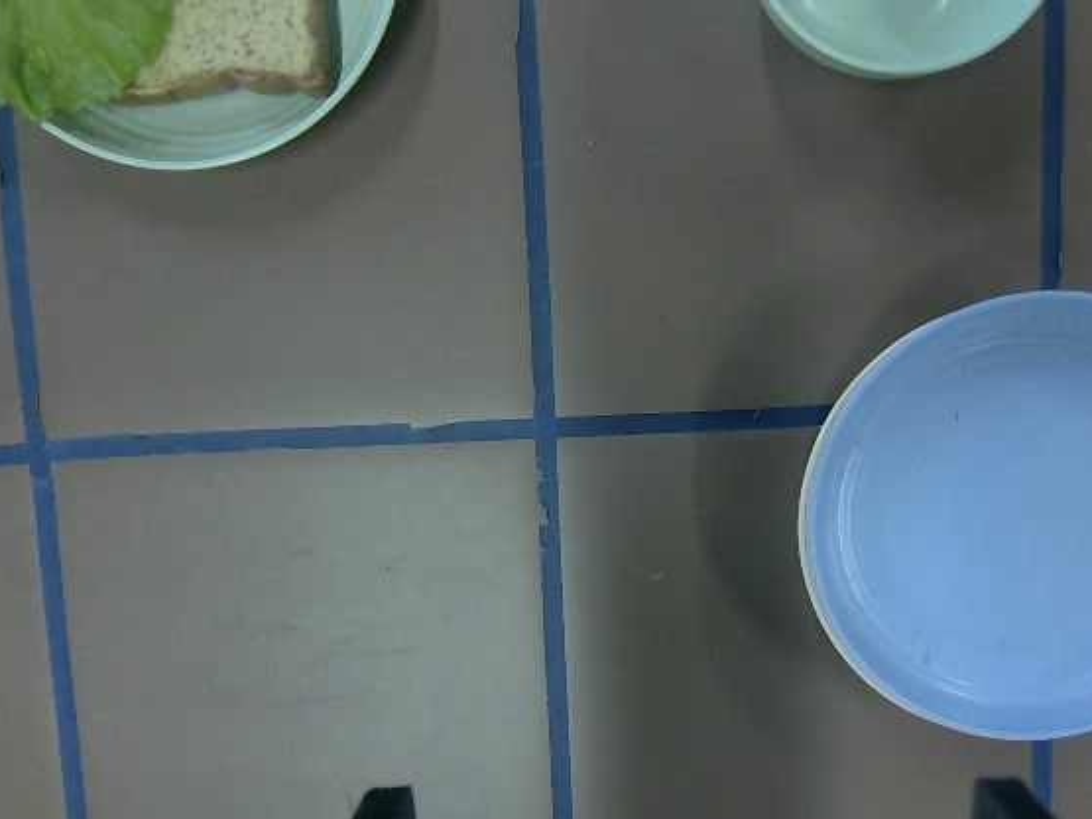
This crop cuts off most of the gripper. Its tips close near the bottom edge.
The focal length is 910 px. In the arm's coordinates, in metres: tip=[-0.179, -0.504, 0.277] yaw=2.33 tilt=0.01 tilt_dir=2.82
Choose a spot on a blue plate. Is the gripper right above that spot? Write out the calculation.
Blue plate: pixel (1016, 512)
Going straight down, the gripper lands at: (637, 534)
Gap right in the image ≈ 0.182 m
Gap up in the image ≈ 0.009 m
Image right, in the arm's axes = (cos(yaw), sin(yaw)) = (cos(2.33), sin(2.33)) = (-0.688, 0.725)
Image up, in the arm's axes = (-sin(yaw), cos(yaw)) = (-0.725, -0.688)
Move = gap right × image right + gap up × image up = 0.182 × (-0.688, 0.725) + 0.009 × (-0.725, -0.688) = (-0.132, 0.126) m
Goal = tip + move = (-0.179, -0.504) + (-0.132, 0.126) = (-0.311, -0.378) m
Length of the move = √((-0.132)² + 0.126²) = 0.182 m
Lined up (within 0.02 m)? 0.182 ≥ 0.02, so no
